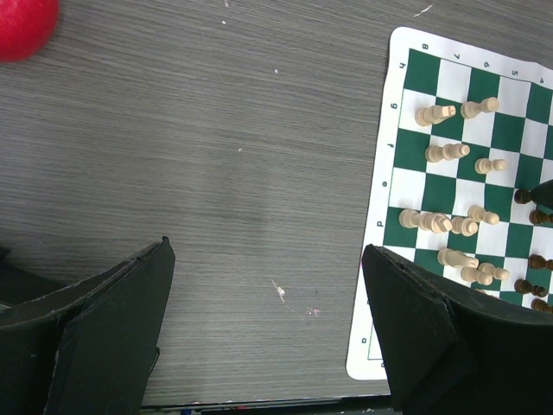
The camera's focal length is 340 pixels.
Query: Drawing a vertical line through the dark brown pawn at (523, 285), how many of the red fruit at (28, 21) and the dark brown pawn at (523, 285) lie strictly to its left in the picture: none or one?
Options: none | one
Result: one
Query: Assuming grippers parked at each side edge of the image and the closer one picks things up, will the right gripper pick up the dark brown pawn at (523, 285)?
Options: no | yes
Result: yes
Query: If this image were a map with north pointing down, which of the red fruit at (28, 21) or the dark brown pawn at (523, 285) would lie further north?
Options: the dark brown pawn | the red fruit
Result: the dark brown pawn
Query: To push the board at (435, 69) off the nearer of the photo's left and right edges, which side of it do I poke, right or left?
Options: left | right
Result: left
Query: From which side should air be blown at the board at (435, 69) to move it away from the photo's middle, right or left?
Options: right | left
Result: left
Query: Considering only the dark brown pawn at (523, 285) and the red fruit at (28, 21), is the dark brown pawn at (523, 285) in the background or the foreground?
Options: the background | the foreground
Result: the background
